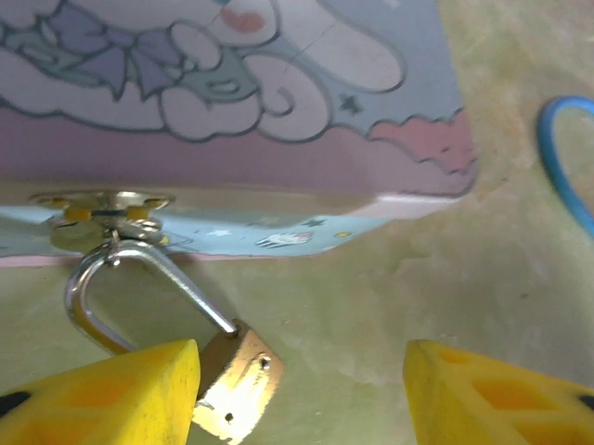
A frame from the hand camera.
Distance (the point at (206, 247), the small brass padlock seen at (237, 385)):
4.2 cm
depth of the point at (383, 396):
14.6 cm
the pale blue cartoon tin seen at (279, 185) to the point at (253, 68) straight line:
2.6 cm
measured distance the point at (333, 171) to the point at (549, 87):
30.7 cm
